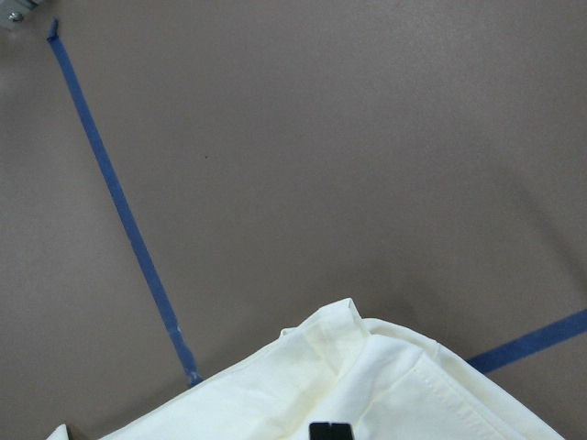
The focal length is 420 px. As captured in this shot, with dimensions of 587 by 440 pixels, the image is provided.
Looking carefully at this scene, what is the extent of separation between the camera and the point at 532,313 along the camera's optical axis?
21.9 cm

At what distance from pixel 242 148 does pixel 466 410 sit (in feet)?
0.644

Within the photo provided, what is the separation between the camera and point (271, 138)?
0.273 meters

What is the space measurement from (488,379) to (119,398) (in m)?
0.237

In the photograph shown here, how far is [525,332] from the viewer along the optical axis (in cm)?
22.0

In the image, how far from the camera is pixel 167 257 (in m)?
0.291

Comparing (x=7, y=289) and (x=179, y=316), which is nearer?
(x=179, y=316)

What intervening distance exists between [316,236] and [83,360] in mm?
195

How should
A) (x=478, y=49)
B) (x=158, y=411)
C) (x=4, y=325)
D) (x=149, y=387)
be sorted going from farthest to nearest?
(x=4, y=325)
(x=149, y=387)
(x=158, y=411)
(x=478, y=49)

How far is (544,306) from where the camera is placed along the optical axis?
0.714 ft

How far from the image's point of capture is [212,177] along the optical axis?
11.21 inches

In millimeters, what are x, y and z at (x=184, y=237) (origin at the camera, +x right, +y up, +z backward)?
(-75, -13, -288)

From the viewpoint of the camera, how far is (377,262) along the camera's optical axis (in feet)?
0.809

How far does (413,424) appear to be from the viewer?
208mm

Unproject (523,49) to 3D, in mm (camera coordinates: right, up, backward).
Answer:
(125, 93, -231)

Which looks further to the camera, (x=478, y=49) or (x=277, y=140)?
(x=277, y=140)

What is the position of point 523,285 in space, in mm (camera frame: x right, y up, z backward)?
(120, -35, -222)

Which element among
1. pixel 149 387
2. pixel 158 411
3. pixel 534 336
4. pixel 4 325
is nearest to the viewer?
pixel 534 336

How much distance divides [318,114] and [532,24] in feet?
0.415

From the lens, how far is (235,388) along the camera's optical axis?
244 mm

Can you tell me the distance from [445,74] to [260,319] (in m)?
0.183

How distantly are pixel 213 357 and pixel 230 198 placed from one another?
10.4 centimetres

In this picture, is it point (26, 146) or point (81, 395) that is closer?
point (81, 395)
